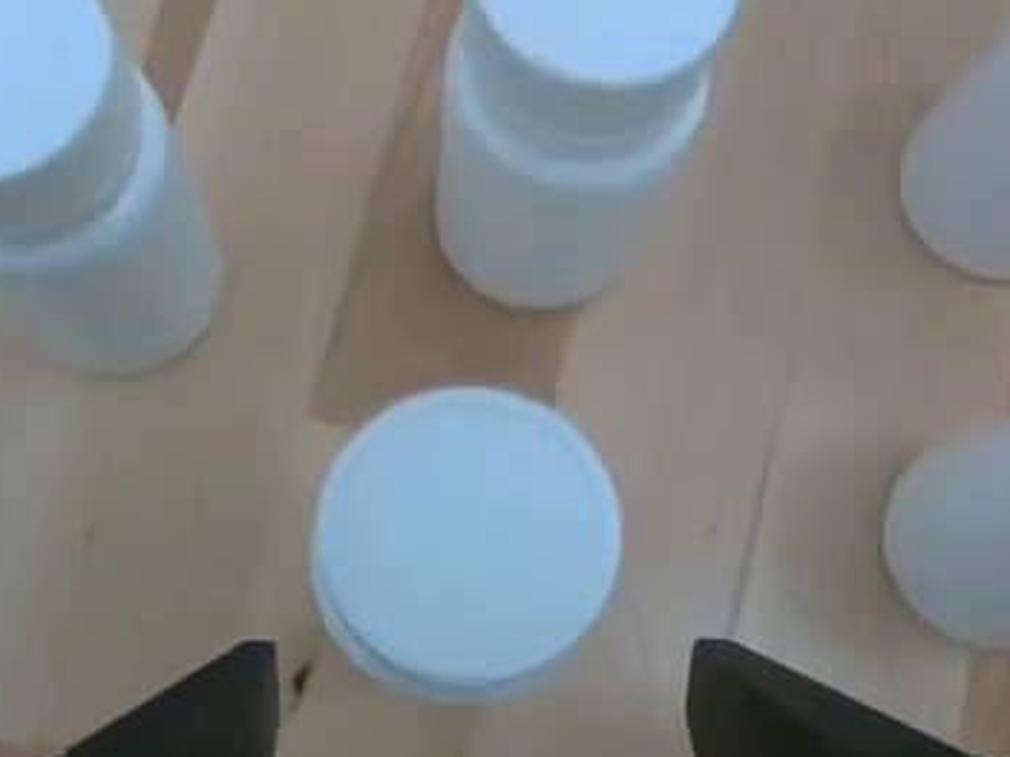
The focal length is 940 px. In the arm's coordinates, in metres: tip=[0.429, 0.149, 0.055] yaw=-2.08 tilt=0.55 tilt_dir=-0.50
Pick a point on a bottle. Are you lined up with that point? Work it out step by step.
Bottle: at (1, 102)
Where the gripper would land: (486, 672)
Error right in the picture ≈ -0.061 m
Error up in the picture ≈ 0.071 m
Picture right, in the arm's axes = (cos(yaw), sin(yaw)) = (cos(-2.08), sin(-2.08)) = (-0.487, -0.873)
Picture up, in the arm's axes = (-sin(yaw), cos(yaw)) = (0.873, -0.487)
Move = error right × picture right + error up × picture up = -0.061 × (-0.487, -0.873) + 0.071 × (0.873, -0.487) = (0.092, 0.019) m
Goal = tip + move = (0.429, 0.149) + (0.092, 0.019) = (0.521, 0.168) m
Distance to move = √(0.092² + 0.019²) = 0.094 m
Lined up (within 0.02 m)? 0.094 ≥ 0.02, so no
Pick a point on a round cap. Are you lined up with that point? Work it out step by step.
Round cap: at (467, 505)
Where the gripper would land: (486, 672)
Error right in the picture ≈ -0.003 m
Error up in the picture ≈ 0.019 m
Picture right, in the arm's axes = (cos(yaw), sin(yaw)) = (cos(-2.08), sin(-2.08)) = (-0.487, -0.873)
Picture up, in the arm's axes = (-sin(yaw), cos(yaw)) = (0.873, -0.487)
Move = error right × picture right + error up × picture up = -0.003 × (-0.487, -0.873) + 0.019 × (0.873, -0.487) = (0.018, -0.007) m
Goal = tip + move = (0.429, 0.149) + (0.018, -0.007) = (0.447, 0.142) m
Distance to move = √(0.018² + (-0.007)²) = 0.019 m
Lined up (within 0.02 m)? 0.019 < 0.02, so yes
